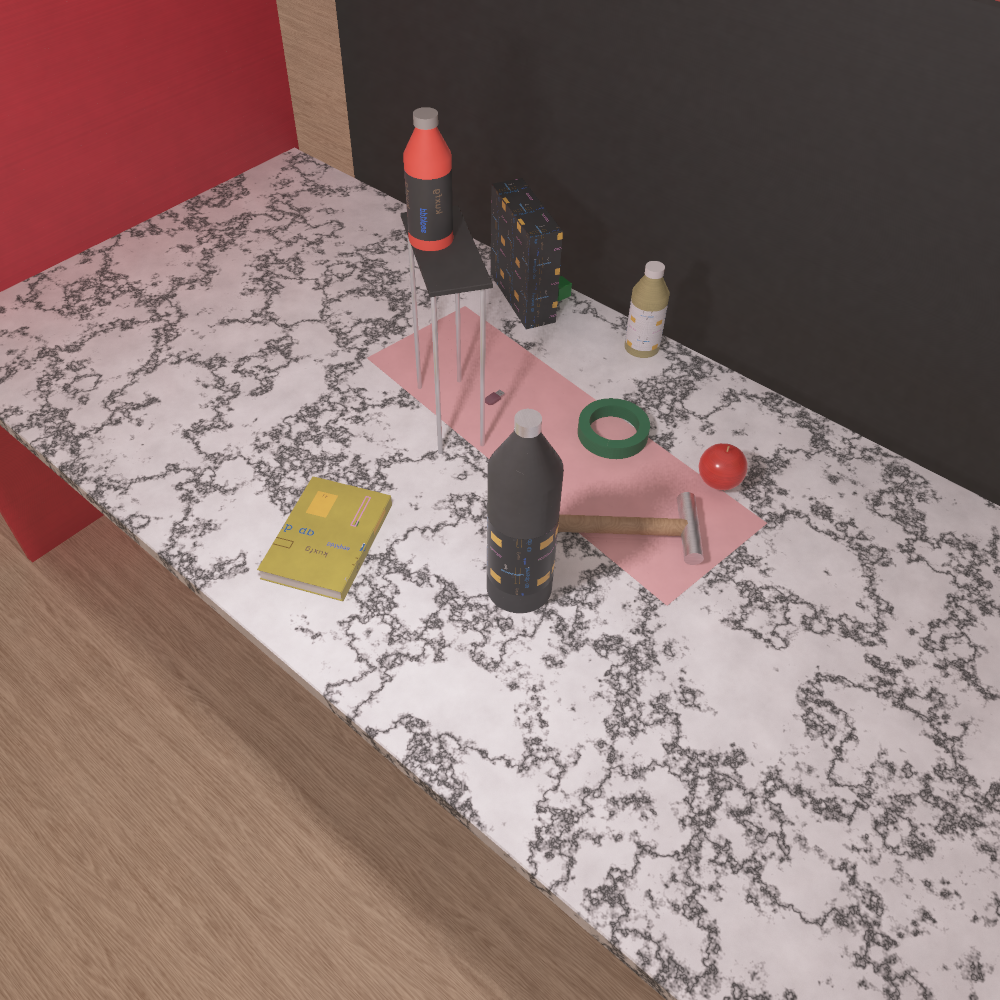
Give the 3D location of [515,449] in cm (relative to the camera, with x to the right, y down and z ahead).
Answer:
(1.7, -5.6, 103.5)

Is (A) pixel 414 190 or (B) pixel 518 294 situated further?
(B) pixel 518 294

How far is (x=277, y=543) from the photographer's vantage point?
1.267 meters

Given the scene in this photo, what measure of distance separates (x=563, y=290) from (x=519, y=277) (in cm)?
11.4

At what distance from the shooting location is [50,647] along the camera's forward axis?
74.19 inches

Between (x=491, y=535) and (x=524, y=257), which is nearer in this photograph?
(x=491, y=535)

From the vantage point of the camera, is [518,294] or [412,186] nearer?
[412,186]

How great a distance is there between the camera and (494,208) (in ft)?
5.233

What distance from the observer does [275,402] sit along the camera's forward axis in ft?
4.858

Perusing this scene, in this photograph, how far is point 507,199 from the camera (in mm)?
1544

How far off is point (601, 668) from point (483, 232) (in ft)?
3.854

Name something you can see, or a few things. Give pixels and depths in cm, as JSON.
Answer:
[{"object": "hammer", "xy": [647, 526], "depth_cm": 129.6}]

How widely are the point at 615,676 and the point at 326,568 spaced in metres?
0.403

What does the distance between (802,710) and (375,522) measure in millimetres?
606

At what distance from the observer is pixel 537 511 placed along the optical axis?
107.3 cm

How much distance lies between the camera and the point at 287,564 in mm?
1244

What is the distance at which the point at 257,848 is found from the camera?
162.6cm

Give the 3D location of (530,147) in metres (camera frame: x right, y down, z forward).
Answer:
(0.059, -0.677, 1.797)
